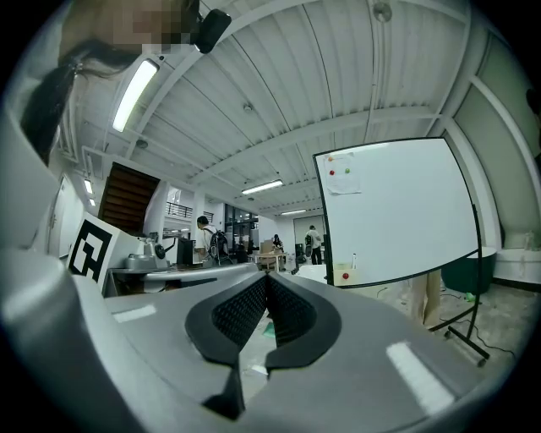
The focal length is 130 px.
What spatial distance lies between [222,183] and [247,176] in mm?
760

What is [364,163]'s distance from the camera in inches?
26.28

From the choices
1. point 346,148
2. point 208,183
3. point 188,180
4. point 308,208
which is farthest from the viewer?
point 308,208

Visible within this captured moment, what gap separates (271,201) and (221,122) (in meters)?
2.99

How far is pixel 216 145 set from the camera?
2036 millimetres

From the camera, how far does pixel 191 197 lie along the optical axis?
382.7 centimetres

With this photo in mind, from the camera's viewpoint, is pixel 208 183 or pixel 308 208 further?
pixel 308 208

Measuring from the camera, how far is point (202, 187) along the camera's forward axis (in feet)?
10.13

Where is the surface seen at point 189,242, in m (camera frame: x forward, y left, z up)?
(2.052, 1.475, -0.515)

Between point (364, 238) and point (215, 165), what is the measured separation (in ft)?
9.23

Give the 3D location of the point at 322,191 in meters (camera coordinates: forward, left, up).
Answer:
(0.750, -0.315, 0.138)

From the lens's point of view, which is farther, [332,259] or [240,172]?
[240,172]

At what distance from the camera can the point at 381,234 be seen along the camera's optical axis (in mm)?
569

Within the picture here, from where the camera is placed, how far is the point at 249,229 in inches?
172.95

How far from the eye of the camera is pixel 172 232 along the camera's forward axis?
3.57m

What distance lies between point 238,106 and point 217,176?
1.63 meters

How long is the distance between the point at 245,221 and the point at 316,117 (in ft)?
12.04

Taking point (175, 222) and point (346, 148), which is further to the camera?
point (175, 222)

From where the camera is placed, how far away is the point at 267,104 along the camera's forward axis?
139.0 centimetres

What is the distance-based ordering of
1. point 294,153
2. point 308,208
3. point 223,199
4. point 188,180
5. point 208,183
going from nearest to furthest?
point 294,153
point 188,180
point 208,183
point 223,199
point 308,208

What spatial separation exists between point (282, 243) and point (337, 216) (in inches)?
154.33

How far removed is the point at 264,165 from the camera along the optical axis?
274.1 cm

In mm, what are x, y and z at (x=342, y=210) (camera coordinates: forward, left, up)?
(681, -412, 21)
